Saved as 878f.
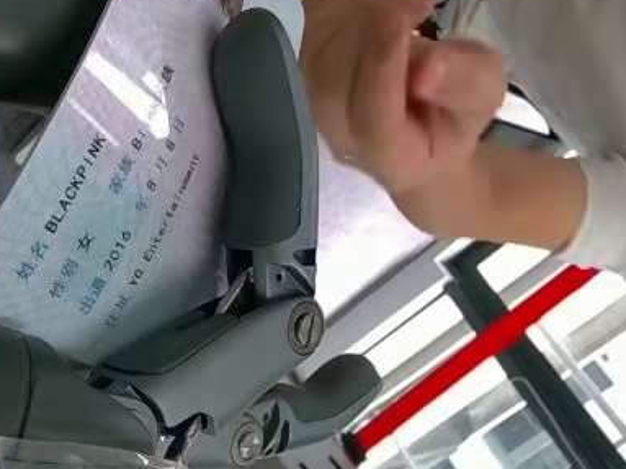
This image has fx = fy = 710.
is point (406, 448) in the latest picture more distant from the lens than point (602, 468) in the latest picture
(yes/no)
yes
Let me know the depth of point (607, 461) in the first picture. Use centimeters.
317
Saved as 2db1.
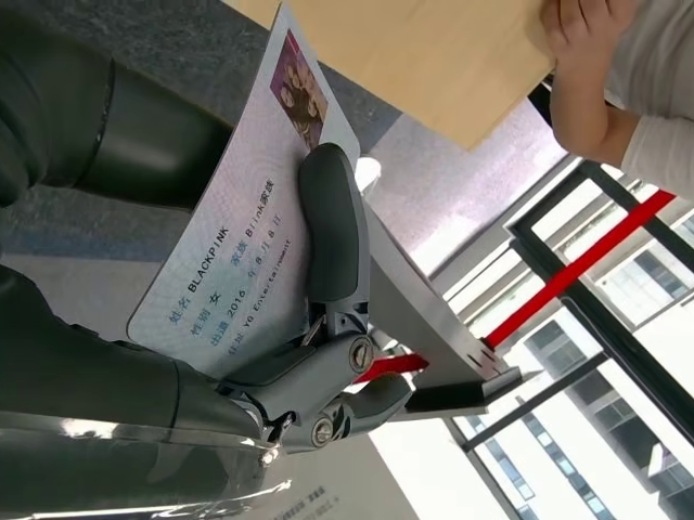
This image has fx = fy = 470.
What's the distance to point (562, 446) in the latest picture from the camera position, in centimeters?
343
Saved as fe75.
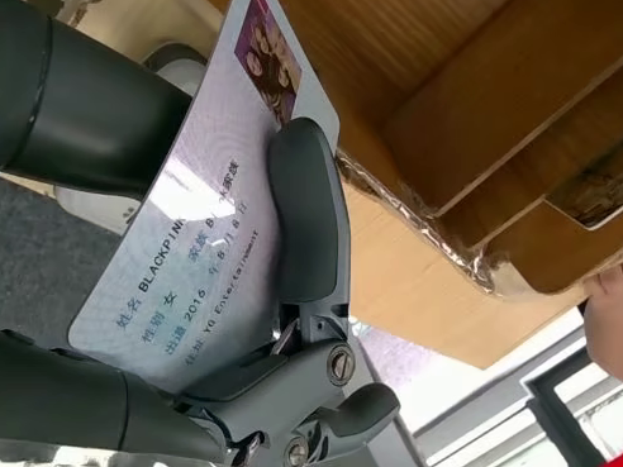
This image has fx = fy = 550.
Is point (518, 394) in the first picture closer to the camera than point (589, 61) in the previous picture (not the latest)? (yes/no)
no
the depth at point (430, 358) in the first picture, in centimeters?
415
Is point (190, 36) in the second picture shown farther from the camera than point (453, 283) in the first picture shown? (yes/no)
no
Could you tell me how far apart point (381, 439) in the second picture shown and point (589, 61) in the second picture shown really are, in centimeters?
296
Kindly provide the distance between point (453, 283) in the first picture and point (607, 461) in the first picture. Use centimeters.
102
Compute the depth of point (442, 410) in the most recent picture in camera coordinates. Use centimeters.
328
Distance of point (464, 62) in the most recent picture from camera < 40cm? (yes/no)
yes
